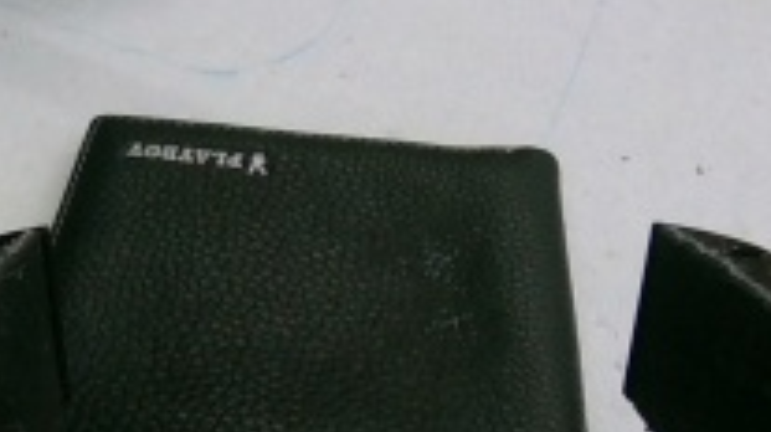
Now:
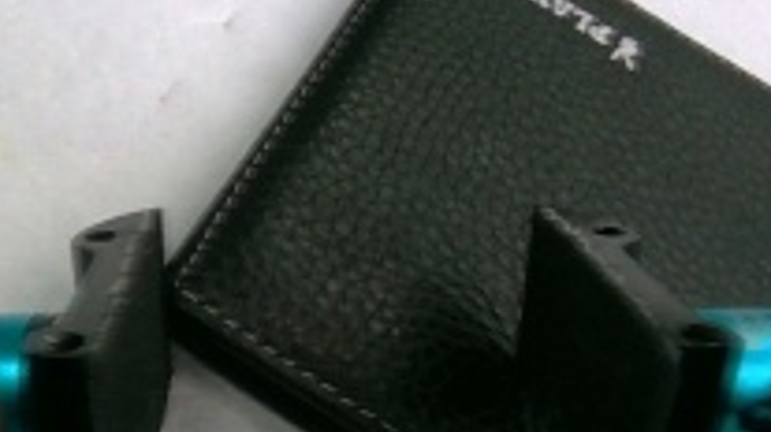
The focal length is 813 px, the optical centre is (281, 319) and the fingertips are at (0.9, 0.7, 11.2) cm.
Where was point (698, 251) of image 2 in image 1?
[349, 272]
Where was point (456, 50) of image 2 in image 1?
[139, 220]
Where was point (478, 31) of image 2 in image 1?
[147, 199]
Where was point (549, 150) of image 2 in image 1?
[223, 255]
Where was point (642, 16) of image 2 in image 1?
[262, 135]
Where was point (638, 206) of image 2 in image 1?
[295, 261]
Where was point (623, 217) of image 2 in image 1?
[286, 273]
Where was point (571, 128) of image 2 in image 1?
[232, 232]
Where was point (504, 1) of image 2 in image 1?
[160, 171]
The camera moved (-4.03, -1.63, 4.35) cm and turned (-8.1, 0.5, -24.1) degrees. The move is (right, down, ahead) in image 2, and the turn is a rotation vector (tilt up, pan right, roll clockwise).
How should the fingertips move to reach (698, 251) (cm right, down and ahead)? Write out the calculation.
Match in image 1: (349, 272)
Lens distortion: small
Without the rotation = (349, 272) rotated by (8.1, -0.5, 24.1) degrees = (381, 190)
Parallax in x = 381 - 698 = -317 px
Pixels from centre = 381 - 281 = 100 px
Depth = (focal length * move right - pixels from centre * move ahead) / parallax = (813 * (-4.03) - 100 * 4.35) / (-317) = (-3276.39 - 435) / (-317) = -3711.39 / (-317) = 11.7 cm
Right of the camera = (x - centre x) * depth / focal length = (698 - 281) * 11.7 / 813 = 6.0 cm
Down from the camera = (y - centre y) * depth / focal length = (251 - 319) * 11.7 / 813 = -1.0 cm
From the fingertips = (right, down, depth) - fingertips = (6.0, -1.0, 11.7) - (0.9, 0.7, 11.2) = (5.1, -1.7, 0.5) cm
Between the fingers? no
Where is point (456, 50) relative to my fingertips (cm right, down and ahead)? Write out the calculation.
Match in image 1: (139, 220)
Lens distortion: small
Without the rotation = (139, 220) rotated by (8.1, -0.5, 24.1) degrees = (206, 50)
Parallax in x = 206 - 456 = -250 px
Pixels from centre = 206 - 281 = -75 px
Depth = (focal length * move right - pixels from centre * move ahead) / parallax = (813 * (-4.03) - (-75) * 4.35) / (-250) = (-3276.39 - (-326.25)) / (-250) = -2950.14 / (-250) = 11.8 cm
Right of the camera = (x - centre x) * depth / focal length = (456 - 281) * 11.8 / 813 = 2.5 cm
Down from the camera = (y - centre y) * depth / focal length = (50 - 319) * 11.8 / 813 = -3.9 cm
From the fingertips = (right, down, depth) - fingertips = (2.5, -3.9, 11.8) - (0.9, 0.7, 11.2) = (1.6, -4.6, 0.6) cm
Between the fingers? no
